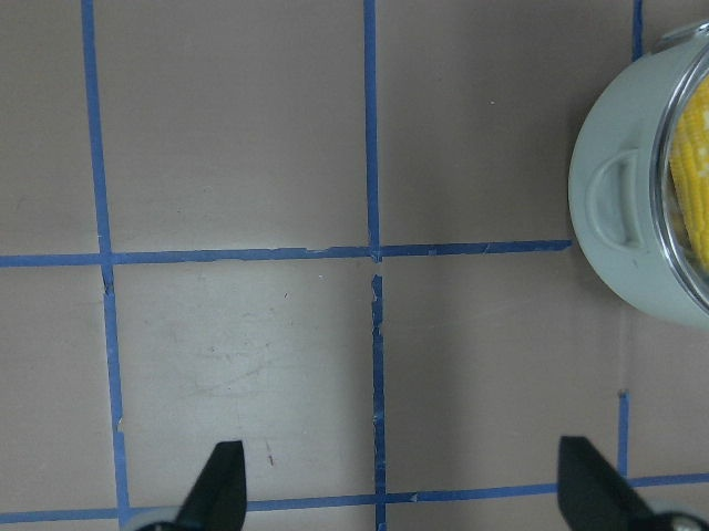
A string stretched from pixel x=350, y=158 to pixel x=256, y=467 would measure 30.2 centimetres.
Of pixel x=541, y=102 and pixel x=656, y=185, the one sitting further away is pixel x=541, y=102.
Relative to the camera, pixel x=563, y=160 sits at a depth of 47.5 centimetres.
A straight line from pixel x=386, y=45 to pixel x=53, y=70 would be 28.8 centimetres long.
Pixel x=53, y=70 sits 44.0 centimetres from the camera.
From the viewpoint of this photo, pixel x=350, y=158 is 46.3 centimetres away.
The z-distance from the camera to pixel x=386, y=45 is 45.5 centimetres.
